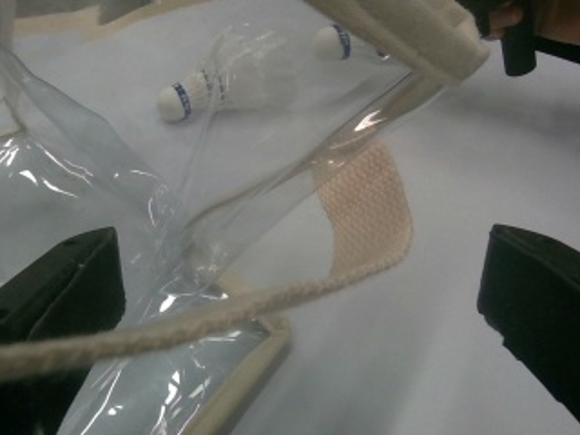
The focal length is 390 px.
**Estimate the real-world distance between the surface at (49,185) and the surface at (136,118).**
Somewhere around 92 millimetres.

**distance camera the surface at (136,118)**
298 millimetres.

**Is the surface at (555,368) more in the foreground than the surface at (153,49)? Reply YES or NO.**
YES

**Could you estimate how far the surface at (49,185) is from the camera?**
232 millimetres, roughly.

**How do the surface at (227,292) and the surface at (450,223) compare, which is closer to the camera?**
Closer: the surface at (227,292)

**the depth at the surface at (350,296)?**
209 millimetres.

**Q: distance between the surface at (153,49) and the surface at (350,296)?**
Straight line: 326 millimetres.

